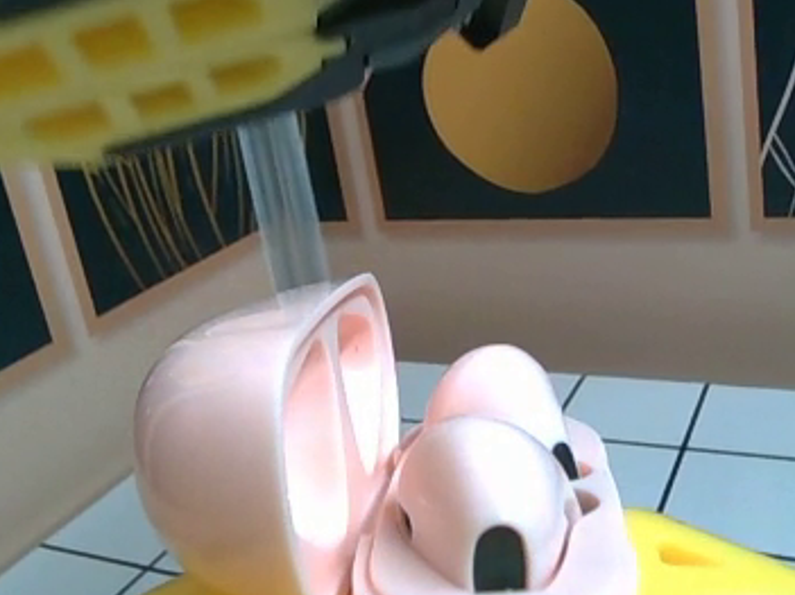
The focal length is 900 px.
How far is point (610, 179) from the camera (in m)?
0.76
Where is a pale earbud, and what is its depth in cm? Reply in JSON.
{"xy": [488, 503], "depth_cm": 5.8}
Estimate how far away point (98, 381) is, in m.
0.69
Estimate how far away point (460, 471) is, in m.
0.06
